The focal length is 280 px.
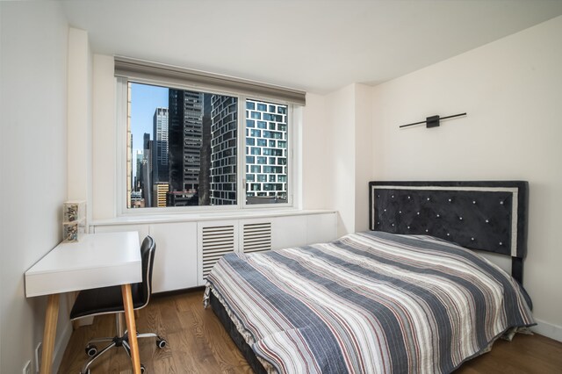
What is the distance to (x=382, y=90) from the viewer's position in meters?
3.59

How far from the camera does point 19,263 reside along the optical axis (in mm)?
1306

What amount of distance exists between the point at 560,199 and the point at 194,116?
3.67 m

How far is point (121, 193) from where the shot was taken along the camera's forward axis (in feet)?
10.0

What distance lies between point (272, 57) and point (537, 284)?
312 centimetres

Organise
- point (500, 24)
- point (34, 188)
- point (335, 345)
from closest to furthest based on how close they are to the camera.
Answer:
point (335, 345) → point (34, 188) → point (500, 24)

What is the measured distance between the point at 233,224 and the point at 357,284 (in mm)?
1688

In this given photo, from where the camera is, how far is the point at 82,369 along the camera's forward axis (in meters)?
1.71

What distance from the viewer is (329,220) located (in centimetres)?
382

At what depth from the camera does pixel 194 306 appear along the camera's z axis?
2.70m

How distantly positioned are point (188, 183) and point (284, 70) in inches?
71.0

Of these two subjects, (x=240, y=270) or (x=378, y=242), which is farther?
(x=378, y=242)

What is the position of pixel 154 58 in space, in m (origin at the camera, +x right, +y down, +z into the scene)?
(-1.32, -1.35, 2.88)

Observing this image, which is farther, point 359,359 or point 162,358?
point 162,358

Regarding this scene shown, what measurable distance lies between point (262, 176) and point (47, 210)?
8.21ft

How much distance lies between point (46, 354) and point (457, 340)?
2304 millimetres

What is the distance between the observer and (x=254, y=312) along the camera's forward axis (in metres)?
1.66

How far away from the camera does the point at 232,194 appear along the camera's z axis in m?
3.73

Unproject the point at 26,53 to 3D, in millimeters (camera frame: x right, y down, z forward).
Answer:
(-1317, -694, 1427)

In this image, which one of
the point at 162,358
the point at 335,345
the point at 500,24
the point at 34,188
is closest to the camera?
the point at 335,345

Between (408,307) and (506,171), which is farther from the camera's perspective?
(506,171)

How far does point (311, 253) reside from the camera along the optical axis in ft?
8.92

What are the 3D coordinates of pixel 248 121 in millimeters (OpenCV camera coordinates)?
(-454, -901, 3793)
